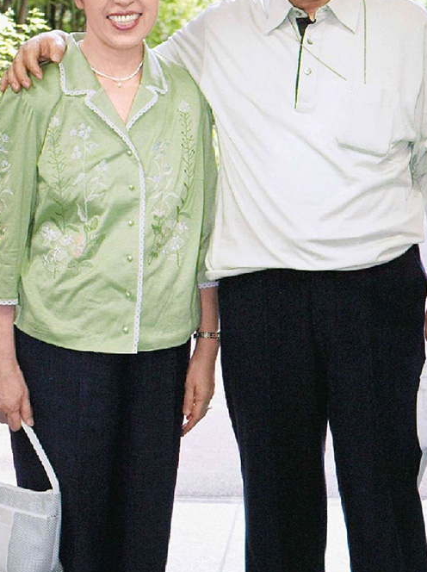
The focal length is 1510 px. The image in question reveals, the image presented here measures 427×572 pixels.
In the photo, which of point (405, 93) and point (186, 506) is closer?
point (405, 93)

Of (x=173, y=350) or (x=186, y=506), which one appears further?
(x=186, y=506)

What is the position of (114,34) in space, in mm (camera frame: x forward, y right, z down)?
(2561, -169, -427)

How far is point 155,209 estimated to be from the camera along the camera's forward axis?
8.52 ft

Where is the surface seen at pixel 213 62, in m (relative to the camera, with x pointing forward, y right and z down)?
(2.70, 0.00, -0.40)

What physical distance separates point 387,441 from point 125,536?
507 millimetres

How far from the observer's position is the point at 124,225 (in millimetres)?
2591

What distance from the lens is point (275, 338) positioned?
105 inches

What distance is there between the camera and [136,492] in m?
2.73

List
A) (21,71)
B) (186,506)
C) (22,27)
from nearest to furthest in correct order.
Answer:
(21,71)
(186,506)
(22,27)

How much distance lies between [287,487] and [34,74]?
2.85 feet

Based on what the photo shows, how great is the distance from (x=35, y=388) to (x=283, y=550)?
55 cm

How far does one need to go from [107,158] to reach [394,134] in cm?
50

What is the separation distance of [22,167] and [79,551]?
0.70 meters

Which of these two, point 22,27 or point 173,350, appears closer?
point 173,350

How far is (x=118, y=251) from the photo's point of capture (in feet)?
8.51

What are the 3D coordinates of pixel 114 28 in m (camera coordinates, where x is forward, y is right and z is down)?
(2.56, -0.17, -0.44)

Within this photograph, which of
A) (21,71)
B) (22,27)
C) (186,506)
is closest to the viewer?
(21,71)

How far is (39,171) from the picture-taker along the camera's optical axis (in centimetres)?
259

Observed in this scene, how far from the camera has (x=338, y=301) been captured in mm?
2624

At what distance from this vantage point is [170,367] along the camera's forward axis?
8.82 ft

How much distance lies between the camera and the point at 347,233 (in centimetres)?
259

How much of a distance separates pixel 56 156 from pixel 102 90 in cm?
14
